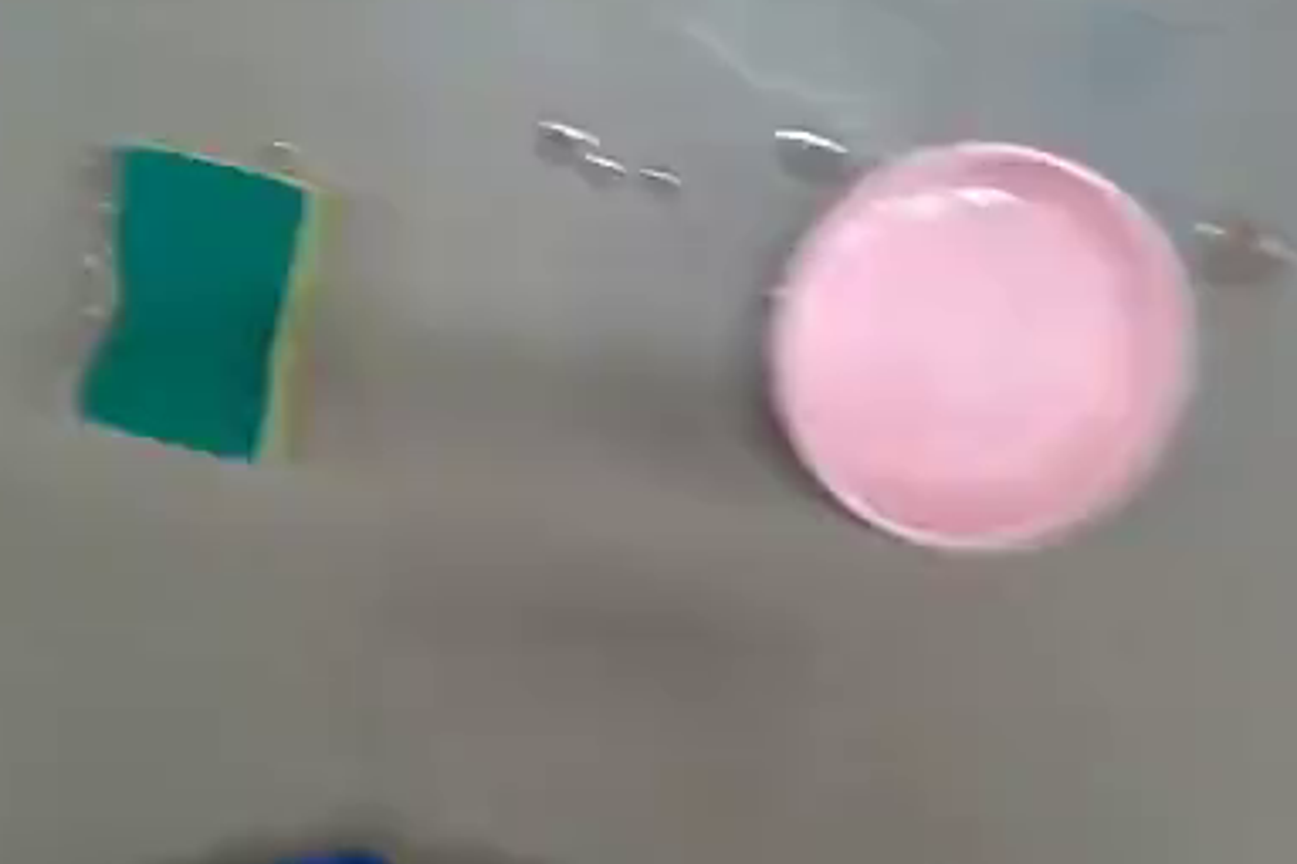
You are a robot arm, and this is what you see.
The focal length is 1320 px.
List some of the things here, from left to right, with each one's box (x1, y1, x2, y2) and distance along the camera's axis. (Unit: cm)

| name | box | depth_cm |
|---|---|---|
| green sponge | [78, 146, 332, 461] | 47.6 |
| pink plate | [769, 142, 1192, 549] | 47.1 |

